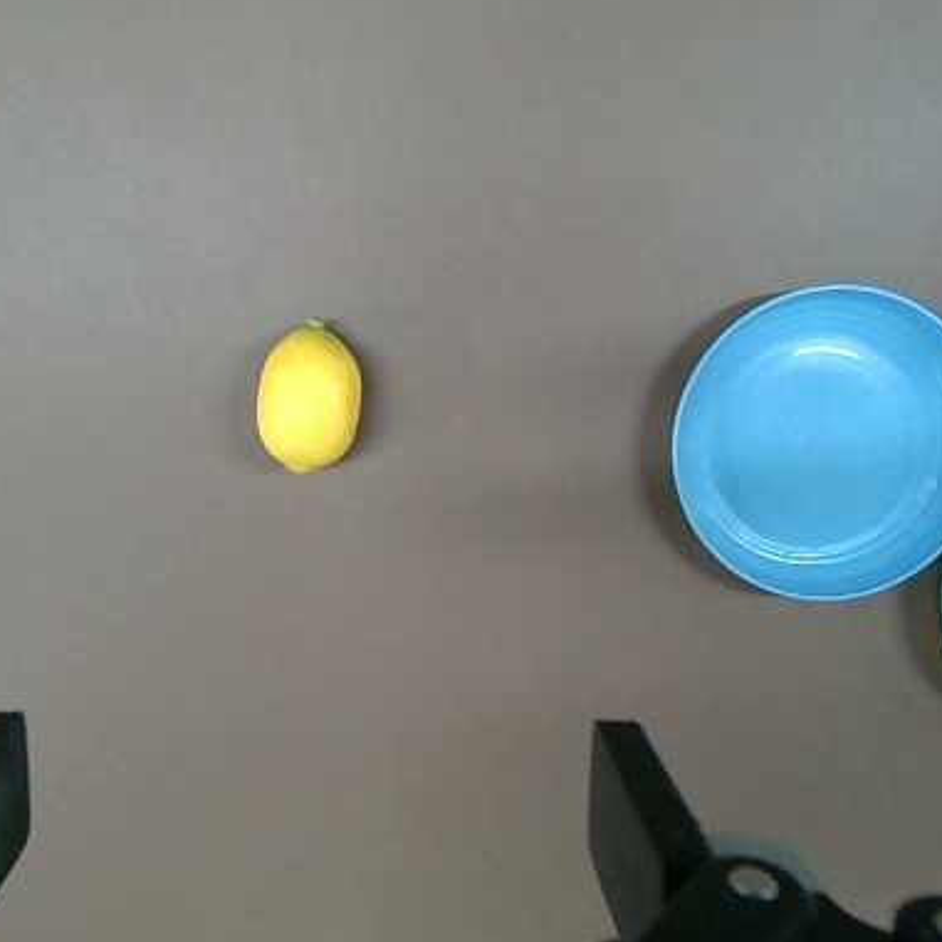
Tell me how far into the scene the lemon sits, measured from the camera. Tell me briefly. Maybe 56 cm.
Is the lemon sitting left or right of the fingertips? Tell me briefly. Left!
